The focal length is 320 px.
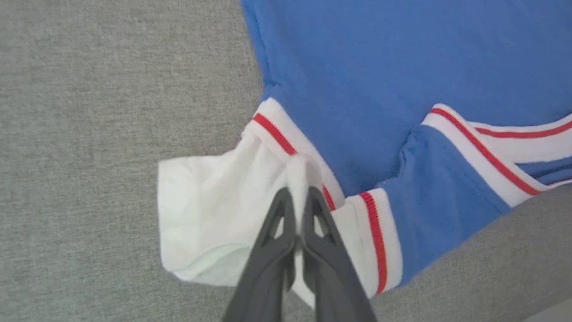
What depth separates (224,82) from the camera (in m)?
0.164

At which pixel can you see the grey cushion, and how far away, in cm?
(28, 120), 14.3 cm

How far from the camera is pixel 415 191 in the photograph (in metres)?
0.158

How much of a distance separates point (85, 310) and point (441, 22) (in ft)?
0.838

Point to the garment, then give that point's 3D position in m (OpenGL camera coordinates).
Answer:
(414, 23), at (0.084, 0.090, -0.198)

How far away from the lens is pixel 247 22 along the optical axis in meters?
0.174

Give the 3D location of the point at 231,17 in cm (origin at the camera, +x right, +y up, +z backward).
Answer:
(-3.0, 7.9, -17.3)

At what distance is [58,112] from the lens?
0.478 ft

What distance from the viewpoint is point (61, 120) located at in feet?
0.477

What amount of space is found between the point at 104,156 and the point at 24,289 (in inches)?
2.48

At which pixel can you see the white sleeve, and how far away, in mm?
(209, 210), 133 mm

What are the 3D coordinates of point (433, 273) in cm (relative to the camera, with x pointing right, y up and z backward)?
(8.8, -6.8, -18.6)

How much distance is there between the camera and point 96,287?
143mm

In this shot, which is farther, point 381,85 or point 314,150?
point 381,85

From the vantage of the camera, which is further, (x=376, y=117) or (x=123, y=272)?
(x=376, y=117)

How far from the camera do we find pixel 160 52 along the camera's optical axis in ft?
0.526

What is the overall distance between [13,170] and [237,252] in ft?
0.333

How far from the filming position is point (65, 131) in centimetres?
14.5

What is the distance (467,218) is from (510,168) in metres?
0.038
